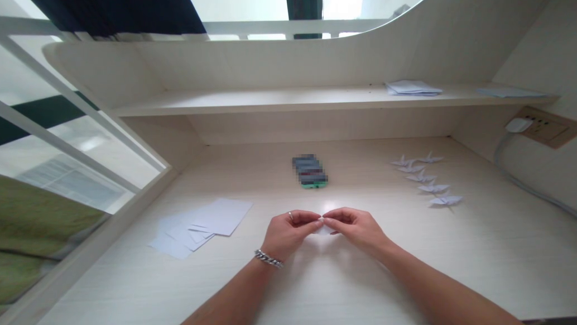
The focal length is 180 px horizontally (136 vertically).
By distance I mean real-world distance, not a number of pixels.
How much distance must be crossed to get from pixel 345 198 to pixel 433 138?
528mm

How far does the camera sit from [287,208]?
0.42 m

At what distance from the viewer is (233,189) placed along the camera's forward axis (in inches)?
19.71

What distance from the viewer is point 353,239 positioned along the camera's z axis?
0.25m

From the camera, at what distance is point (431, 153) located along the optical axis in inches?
20.59

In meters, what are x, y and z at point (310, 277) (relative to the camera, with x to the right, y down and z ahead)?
(0.037, 0.263, 0.271)

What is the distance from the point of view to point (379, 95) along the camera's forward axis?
43.0cm

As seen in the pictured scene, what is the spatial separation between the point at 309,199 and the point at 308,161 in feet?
0.56

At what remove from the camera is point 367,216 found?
0.887 feet

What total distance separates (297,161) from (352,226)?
13.01 inches

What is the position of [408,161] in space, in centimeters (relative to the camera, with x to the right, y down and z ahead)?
(37.3, -0.4, 49.5)

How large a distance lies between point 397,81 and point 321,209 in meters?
0.54

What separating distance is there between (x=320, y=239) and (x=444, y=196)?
32.7 centimetres

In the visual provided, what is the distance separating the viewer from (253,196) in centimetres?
46.7

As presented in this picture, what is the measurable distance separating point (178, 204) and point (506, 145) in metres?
0.90

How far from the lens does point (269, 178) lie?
53.1 centimetres

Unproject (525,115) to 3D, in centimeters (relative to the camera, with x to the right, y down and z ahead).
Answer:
(60.8, -16.6, 37.6)

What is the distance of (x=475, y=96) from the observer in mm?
366
